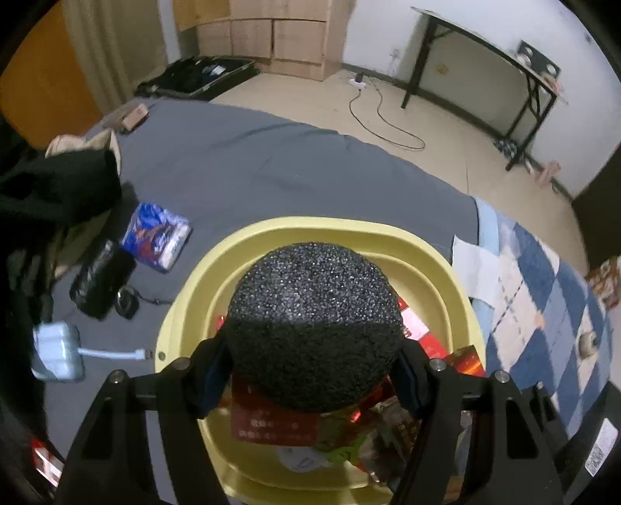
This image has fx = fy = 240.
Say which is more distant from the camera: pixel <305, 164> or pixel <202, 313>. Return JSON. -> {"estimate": "pixel <305, 164>"}
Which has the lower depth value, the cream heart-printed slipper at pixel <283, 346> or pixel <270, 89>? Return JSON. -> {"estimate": null}
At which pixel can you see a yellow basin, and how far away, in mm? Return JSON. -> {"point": [443, 268], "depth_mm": 195}
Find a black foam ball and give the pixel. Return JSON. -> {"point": [313, 330]}
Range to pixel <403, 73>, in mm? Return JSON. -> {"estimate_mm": 1296}
